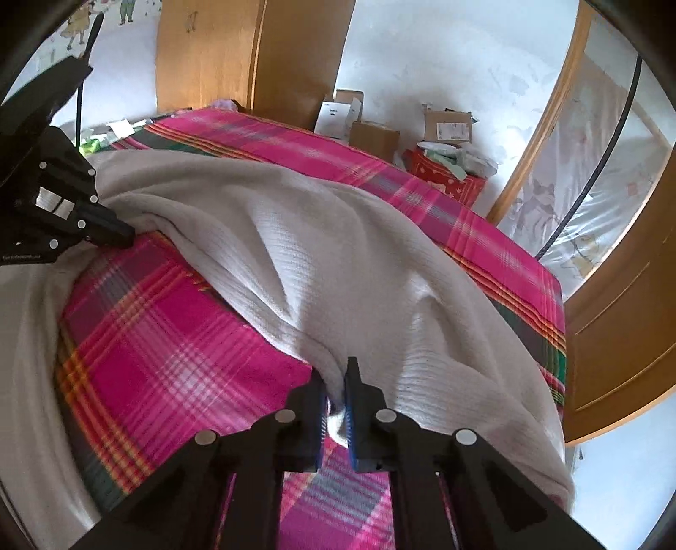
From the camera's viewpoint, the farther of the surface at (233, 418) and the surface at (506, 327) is the surface at (506, 327).
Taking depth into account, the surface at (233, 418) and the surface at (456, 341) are 12.6 centimetres apart.
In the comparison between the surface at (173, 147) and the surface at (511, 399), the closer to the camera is the surface at (511, 399).
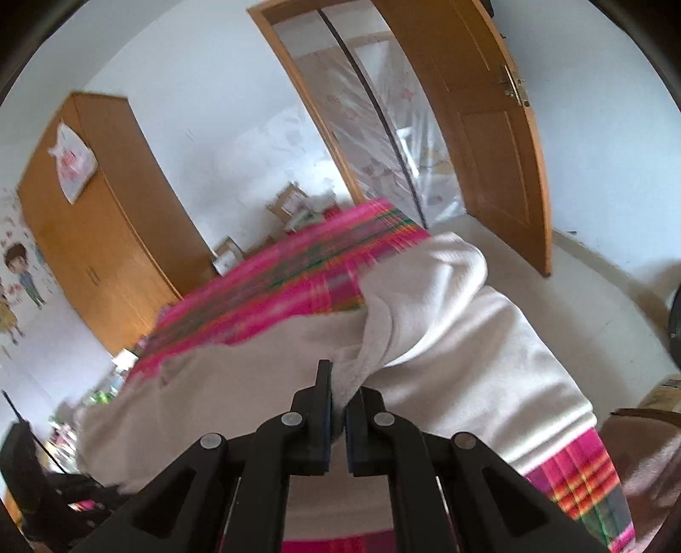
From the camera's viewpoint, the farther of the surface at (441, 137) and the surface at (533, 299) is the surface at (441, 137).
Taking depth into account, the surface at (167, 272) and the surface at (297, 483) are 123.9 centimetres apart.
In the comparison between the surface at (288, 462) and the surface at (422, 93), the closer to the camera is the surface at (288, 462).
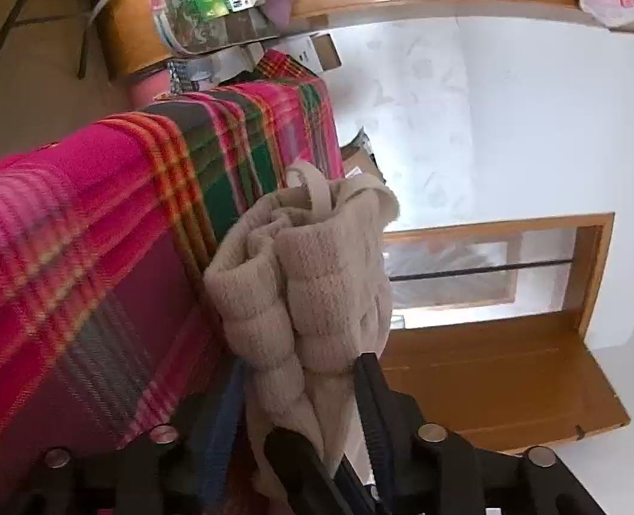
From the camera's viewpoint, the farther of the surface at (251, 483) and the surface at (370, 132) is the surface at (370, 132).
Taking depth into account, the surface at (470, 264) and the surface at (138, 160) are 222.4 centimetres apart.
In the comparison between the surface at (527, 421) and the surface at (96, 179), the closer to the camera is the surface at (96, 179).
